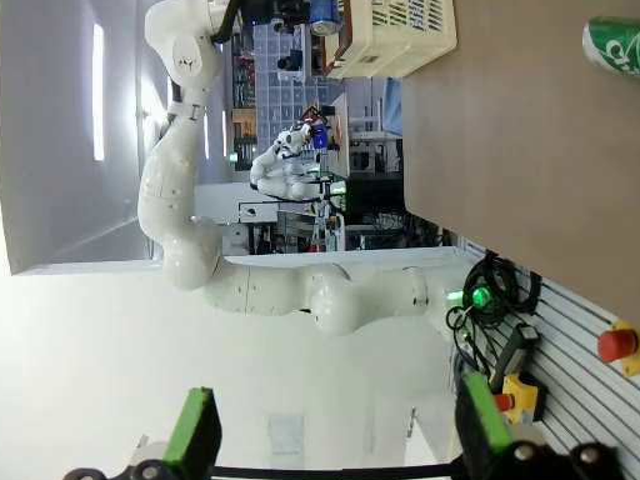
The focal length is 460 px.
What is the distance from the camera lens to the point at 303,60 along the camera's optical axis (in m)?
5.788

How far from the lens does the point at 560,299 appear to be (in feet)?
2.326

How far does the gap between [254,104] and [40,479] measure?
516.3 centimetres

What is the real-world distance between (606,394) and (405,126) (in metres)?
0.852

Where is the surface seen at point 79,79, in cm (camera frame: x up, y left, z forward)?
(106.1, 155.1, 255.1)

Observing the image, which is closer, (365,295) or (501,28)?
(501,28)

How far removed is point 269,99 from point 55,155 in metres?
3.992

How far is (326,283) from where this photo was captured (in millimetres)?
954

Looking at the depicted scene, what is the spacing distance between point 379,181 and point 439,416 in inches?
82.54

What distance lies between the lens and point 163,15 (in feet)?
2.263

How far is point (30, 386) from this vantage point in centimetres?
191.2

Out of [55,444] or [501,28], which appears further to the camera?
[55,444]

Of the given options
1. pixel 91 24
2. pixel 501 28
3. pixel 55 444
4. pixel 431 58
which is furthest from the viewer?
pixel 91 24

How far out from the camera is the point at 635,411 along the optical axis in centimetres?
50.8

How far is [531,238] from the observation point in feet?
2.044

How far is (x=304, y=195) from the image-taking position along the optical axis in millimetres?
3066

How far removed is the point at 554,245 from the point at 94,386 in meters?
2.110

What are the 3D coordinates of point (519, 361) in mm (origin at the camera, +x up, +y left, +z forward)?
(-226, -378, 781)

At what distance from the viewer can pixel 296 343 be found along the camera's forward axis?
2.040 m

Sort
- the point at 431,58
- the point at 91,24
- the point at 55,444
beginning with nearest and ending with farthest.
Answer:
the point at 431,58 < the point at 55,444 < the point at 91,24

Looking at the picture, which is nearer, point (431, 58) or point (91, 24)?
point (431, 58)

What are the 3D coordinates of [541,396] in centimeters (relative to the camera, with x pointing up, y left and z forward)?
(-28.4, -41.2, 73.6)

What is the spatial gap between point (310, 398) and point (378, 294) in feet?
4.307
